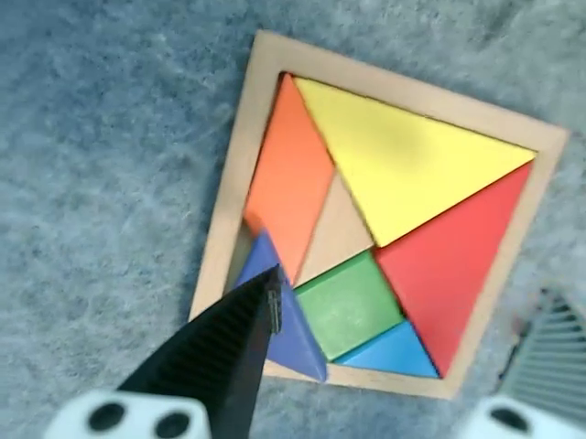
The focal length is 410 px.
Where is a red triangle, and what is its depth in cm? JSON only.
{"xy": [459, 255], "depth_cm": 16.4}
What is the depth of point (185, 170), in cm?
14.7
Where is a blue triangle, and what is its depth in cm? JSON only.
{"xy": [393, 352], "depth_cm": 17.1}
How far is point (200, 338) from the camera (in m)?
0.10
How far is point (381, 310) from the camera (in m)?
0.17
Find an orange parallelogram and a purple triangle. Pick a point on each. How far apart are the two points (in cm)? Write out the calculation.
Orange parallelogram: pixel (288, 183), depth ≈ 14.6 cm
Purple triangle: pixel (298, 334), depth ≈ 16.0 cm
Gap across the image ≈ 5.7 cm
Depth gap = 16.0 − 14.6 = 1.4 cm
Distance = √(gap across the image² + depth gap²) = √(5.7² + 1.4²) = 5.9 cm
